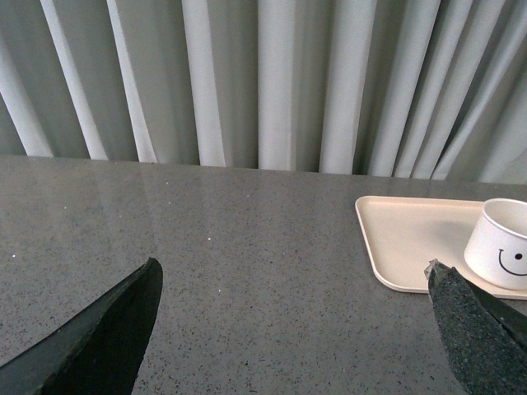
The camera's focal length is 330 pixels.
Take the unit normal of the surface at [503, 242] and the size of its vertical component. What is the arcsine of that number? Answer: 5 degrees
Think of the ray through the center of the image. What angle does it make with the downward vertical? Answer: 60 degrees
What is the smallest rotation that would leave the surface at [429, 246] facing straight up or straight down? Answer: 0 degrees
